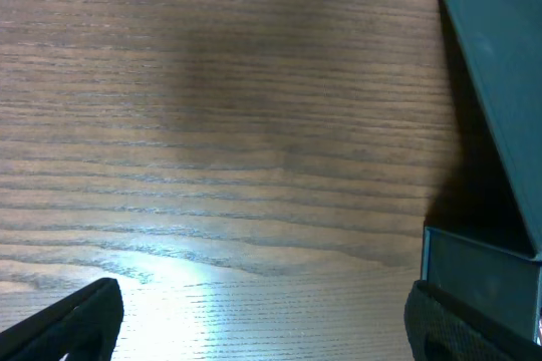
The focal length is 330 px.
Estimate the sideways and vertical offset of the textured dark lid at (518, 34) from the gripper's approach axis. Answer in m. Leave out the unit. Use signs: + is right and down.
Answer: (0.161, -0.066)
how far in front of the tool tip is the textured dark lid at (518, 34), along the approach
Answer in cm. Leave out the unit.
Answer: 15.1
